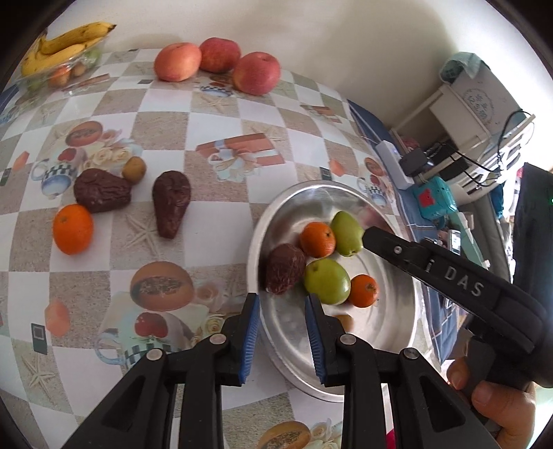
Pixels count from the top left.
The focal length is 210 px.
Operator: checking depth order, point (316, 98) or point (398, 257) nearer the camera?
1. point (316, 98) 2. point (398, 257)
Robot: 2.
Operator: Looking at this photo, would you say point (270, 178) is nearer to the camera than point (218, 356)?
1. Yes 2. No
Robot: 2.
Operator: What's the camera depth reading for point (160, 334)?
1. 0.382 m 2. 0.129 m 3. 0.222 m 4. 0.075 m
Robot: 2.
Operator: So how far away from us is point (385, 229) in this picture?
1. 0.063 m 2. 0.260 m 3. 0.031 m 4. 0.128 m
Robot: 2.
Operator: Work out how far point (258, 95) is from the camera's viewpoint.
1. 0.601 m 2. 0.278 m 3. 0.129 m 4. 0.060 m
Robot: 2.
